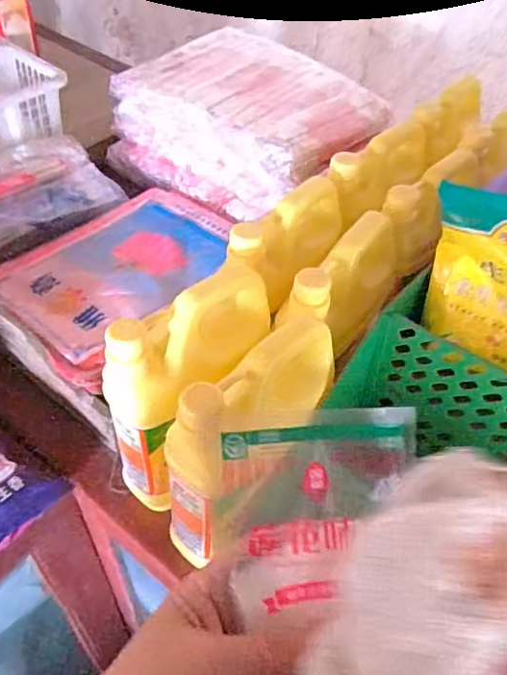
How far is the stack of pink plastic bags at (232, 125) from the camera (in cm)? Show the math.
Endpoints: (107, 156), (390, 112)
Actual size ≈ 40.7 cm
Size in the image = √((390 − 107)² + (156 − 112)²) = 286 px
Focal length ≈ 580 px
Depth = focal length × actual size ÷ size in the image = 580 × 40.7 ÷ 286 = 82.5 cm
